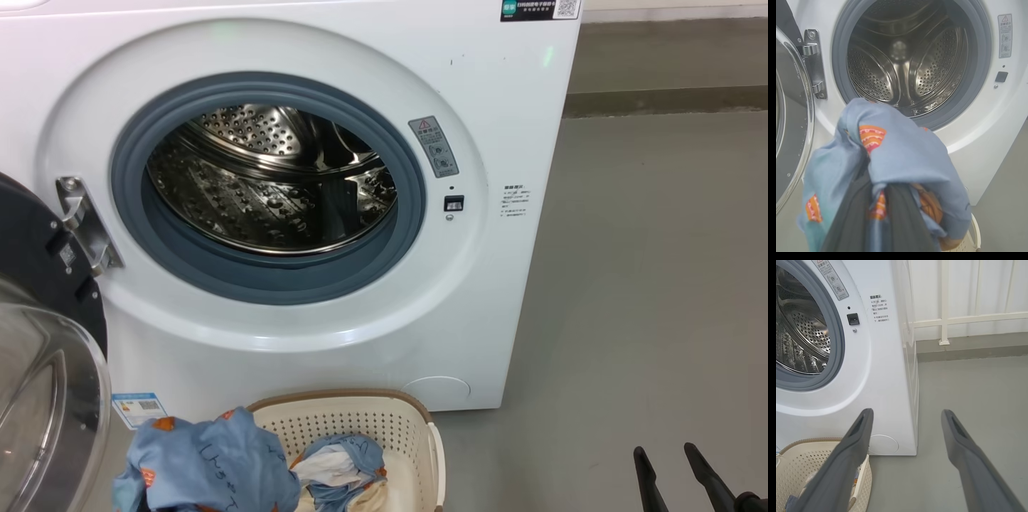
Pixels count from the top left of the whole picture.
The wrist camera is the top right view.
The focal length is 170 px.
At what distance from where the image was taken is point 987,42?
1.100 feet

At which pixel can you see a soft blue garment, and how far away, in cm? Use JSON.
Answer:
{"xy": [901, 154], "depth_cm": 8.5}

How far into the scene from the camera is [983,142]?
0.45m

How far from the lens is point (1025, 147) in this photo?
3.180 ft

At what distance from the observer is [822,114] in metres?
0.38

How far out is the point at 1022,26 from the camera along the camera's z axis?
32.2 centimetres

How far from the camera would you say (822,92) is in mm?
349

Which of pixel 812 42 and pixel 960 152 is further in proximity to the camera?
pixel 960 152

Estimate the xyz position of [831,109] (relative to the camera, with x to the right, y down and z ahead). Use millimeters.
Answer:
(-160, -38, 376)

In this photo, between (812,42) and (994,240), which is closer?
(812,42)

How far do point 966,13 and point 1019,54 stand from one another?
0.443 feet

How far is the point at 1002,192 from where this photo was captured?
0.68 meters

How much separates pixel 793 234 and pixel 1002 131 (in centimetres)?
61.7

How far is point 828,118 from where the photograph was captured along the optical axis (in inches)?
15.19

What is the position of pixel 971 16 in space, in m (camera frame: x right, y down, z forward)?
(0.122, -0.193, 0.309)

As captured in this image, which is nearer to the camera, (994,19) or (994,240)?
(994,19)

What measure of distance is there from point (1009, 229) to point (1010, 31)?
561 mm

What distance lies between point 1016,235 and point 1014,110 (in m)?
0.40
